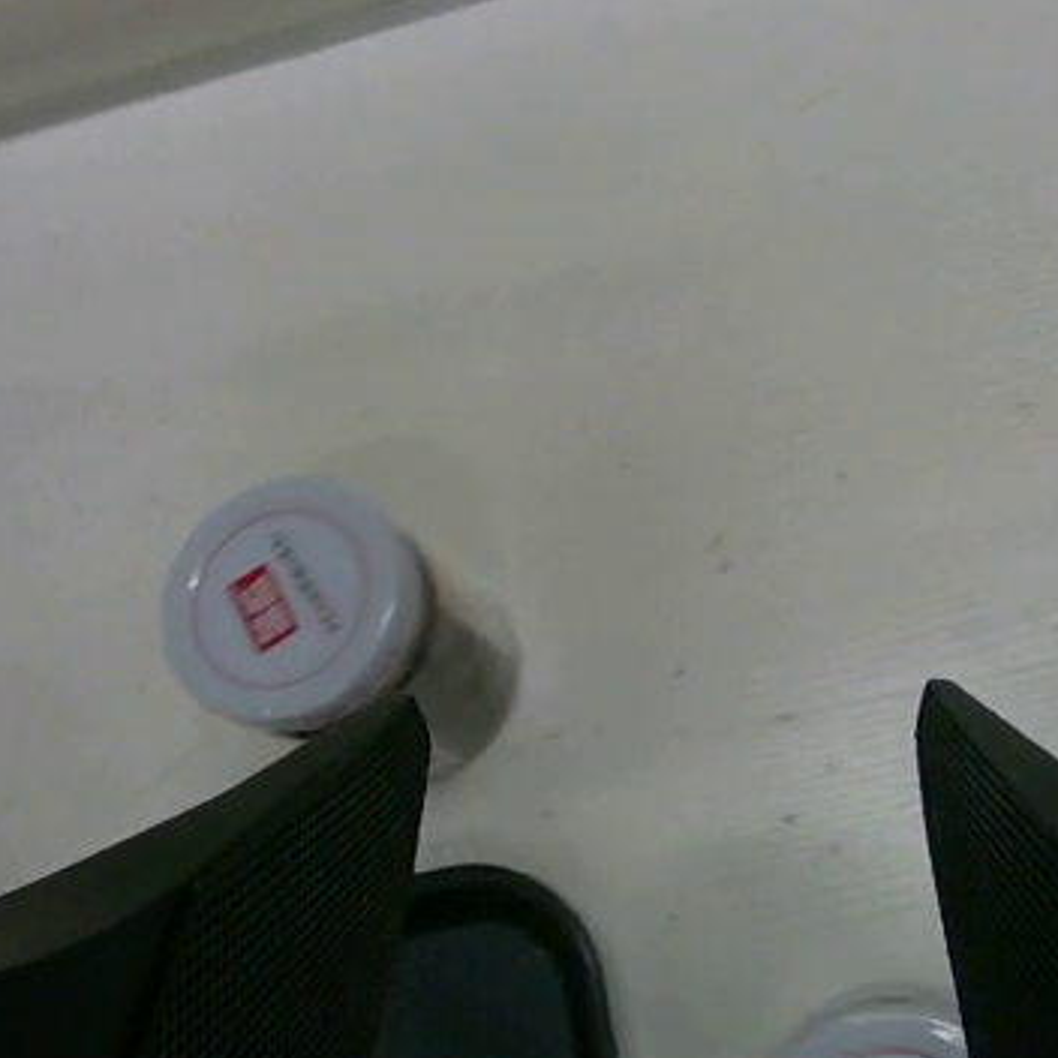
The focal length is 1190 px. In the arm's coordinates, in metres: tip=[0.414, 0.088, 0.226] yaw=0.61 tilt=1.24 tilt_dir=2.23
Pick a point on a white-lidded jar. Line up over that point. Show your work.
White-lidded jar: pixel (305, 611)
Going straight down, the gripper lands at: (808, 882)
Error right in the image ≈ -0.109 m
Error up in the image ≈ 0.055 m
Image right, in the arm's axes = (cos(yaw), sin(yaw)) = (cos(0.61), sin(0.61)) = (0.820, 0.573)
Image up, in the arm's axes = (-sin(yaw), cos(yaw)) = (-0.573, 0.820)
Move = error right × image right + error up × image up = -0.109 × (0.820, 0.573) + 0.055 × (-0.573, 0.820) = (-0.121, -0.017) m
New position = tip + move = (0.414, 0.088) + (-0.121, -0.017) = (0.293, 0.071) m
Length of the move = √((-0.121)² + (-0.017)²) = 0.122 m
Lined up to begin with (within 0.02 m)? 0.122 ≥ 0.02, so no
